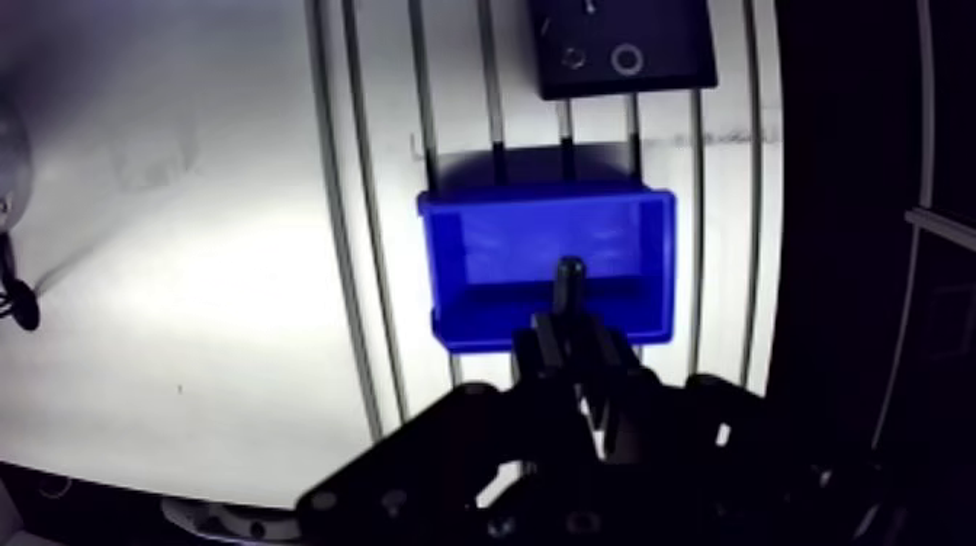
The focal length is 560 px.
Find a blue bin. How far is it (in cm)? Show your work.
Position in the image: (503, 230)
Opposite edges: (431, 272), (674, 259)
Size in the image = sqrt((674 - 431)**2 + (272 - 259)**2) = 243 px
Physical size ~ 16.7 cm
Distance = focal length * physical size / size in the image = 560 * 16.7 / 243 = 38.5 cm
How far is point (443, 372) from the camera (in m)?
0.460
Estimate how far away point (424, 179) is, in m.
0.411
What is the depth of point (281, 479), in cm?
50.2
